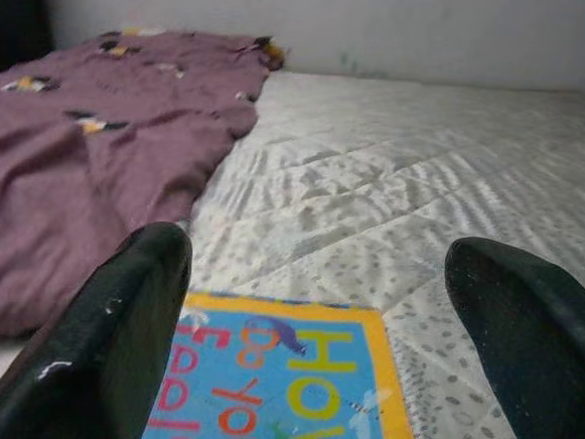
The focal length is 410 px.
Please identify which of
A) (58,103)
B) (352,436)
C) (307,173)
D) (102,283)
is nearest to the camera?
(102,283)

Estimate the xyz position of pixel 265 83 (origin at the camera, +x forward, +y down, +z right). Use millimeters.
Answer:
(1145, -381, -76)

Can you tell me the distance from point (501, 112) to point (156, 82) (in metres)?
0.848

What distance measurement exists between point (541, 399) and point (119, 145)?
0.585m

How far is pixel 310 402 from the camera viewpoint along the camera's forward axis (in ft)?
0.792

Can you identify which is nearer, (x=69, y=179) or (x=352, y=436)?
(x=352, y=436)

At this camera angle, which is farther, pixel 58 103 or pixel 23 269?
pixel 58 103

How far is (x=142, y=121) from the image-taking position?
0.653 meters

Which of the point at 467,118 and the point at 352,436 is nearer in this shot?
the point at 352,436

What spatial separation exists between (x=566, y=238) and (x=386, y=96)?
0.728 m

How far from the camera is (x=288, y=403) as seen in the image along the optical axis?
239 mm

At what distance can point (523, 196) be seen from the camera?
0.555 meters

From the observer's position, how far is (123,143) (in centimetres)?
57.5

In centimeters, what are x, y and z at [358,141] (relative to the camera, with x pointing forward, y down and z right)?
(72.3, -13.8, 11.8)

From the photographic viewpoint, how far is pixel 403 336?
0.306 m

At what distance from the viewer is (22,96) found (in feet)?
2.589

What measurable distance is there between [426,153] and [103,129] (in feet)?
1.734

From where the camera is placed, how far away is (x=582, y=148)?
0.799 metres

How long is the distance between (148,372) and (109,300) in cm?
2.0

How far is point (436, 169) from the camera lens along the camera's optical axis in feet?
2.051

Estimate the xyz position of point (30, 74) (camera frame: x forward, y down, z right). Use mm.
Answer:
(925, -329, -592)

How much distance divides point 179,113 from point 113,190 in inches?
12.96

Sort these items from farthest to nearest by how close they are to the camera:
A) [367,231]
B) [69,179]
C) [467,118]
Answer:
[467,118] → [367,231] → [69,179]
